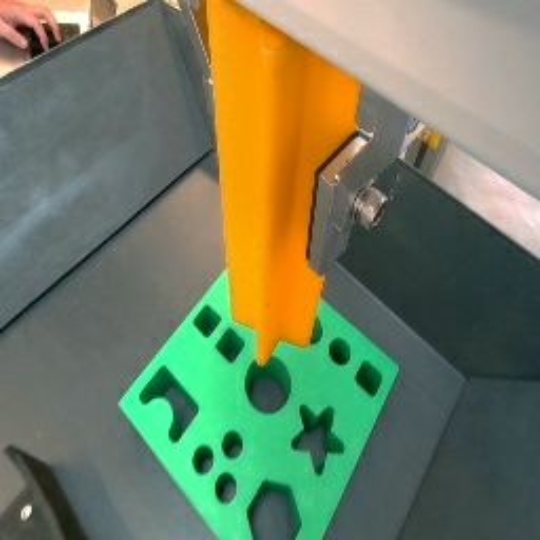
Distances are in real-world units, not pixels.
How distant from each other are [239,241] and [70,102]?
46.5 centimetres

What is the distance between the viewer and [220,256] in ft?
1.67

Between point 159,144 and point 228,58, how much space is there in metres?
0.49

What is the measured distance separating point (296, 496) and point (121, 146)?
1.499 ft

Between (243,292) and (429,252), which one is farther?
(429,252)

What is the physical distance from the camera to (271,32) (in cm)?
9.9

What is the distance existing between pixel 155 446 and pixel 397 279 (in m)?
0.34

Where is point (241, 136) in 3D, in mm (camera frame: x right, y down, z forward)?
(-8, -38, 125)

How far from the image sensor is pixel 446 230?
15.04 inches

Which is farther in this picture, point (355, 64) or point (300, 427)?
point (300, 427)

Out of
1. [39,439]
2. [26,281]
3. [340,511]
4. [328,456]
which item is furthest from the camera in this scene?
[26,281]

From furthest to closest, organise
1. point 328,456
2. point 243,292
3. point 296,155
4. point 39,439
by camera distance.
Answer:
1. point 39,439
2. point 328,456
3. point 243,292
4. point 296,155

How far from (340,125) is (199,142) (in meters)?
0.51

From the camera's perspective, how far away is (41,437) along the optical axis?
391 millimetres

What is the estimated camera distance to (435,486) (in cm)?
36.0

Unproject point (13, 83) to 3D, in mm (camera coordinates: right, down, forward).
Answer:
(-347, -195, 453)

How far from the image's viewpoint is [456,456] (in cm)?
36.8

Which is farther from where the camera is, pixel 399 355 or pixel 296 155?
pixel 399 355

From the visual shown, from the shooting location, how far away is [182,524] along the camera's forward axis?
1.168 feet

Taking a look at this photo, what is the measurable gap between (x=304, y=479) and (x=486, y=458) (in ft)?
0.65

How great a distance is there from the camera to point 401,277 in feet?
1.45

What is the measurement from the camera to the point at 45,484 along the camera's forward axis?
336 mm

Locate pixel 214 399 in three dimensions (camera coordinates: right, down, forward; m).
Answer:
(-0.055, 0.108, 0.365)
